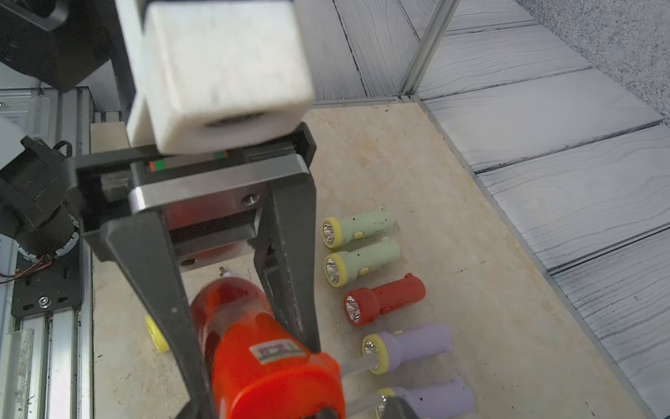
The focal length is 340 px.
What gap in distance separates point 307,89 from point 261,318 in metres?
0.092

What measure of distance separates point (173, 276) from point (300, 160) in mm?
67

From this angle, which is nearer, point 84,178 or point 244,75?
point 244,75

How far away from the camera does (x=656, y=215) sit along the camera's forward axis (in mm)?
533

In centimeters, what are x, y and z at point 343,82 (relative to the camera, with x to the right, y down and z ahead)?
(1.3, -26.4, 77.1)

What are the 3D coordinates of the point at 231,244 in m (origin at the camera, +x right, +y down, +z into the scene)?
(-0.056, 0.018, 0.175)

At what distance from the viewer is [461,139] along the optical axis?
0.783 m

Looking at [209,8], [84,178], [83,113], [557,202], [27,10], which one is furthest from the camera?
[557,202]

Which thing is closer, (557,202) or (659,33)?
(659,33)

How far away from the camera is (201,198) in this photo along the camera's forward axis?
4.95 inches

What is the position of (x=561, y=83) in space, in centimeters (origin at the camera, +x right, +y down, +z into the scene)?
(37.6, -19.8, 62.1)

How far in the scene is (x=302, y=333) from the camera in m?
0.132

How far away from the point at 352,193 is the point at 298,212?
478mm

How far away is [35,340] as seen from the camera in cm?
35.2

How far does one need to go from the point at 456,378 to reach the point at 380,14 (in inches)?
24.44

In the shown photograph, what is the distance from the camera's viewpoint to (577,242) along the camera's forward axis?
0.611 metres

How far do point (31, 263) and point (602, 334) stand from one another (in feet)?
2.727

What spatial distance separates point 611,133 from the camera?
571 millimetres

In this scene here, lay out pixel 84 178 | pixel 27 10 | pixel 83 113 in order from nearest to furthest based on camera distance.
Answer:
1. pixel 84 178
2. pixel 27 10
3. pixel 83 113

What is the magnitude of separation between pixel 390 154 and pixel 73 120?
57.7 centimetres

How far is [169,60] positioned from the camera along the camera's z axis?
56 mm

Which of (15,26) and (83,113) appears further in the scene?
(83,113)

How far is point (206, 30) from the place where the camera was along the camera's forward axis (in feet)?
0.196
